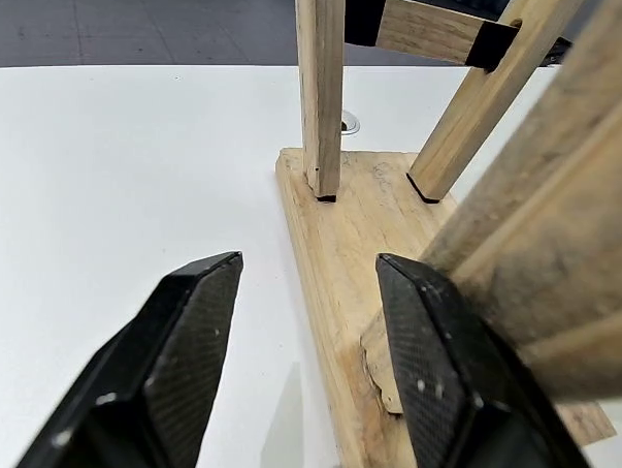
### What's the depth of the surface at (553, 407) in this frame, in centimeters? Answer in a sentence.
The range from the camera to the surface at (553, 407) is 5.1 centimeters.

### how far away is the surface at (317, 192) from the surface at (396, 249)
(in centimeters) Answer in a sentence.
The surface at (396, 249) and the surface at (317, 192) sit about 6.8 centimeters from each other.

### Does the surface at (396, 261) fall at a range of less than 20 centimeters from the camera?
Yes.

